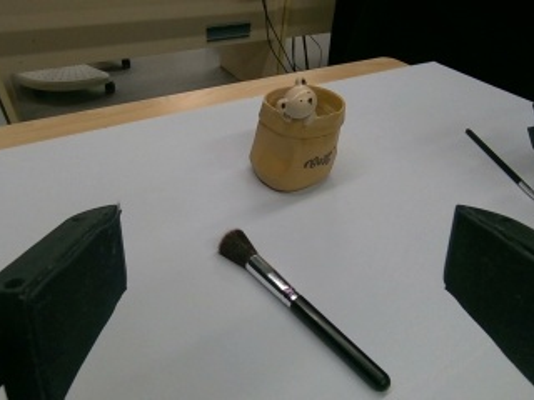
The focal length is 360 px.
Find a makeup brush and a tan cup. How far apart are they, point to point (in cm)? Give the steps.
Makeup brush: at (237, 250), depth ≈ 27.3 cm
Tan cup: at (294, 145), depth ≈ 31.5 cm
Difference across the image ≈ 9.8 cm
Depth difference = 31.5 - 27.3 = 4.2 cm
Distance = √(difference across the image² + depth difference²) = √(9.8² + 4.2²) = 10.7 cm
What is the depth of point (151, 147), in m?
0.40
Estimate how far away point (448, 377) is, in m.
0.22
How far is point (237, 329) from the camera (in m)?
0.24
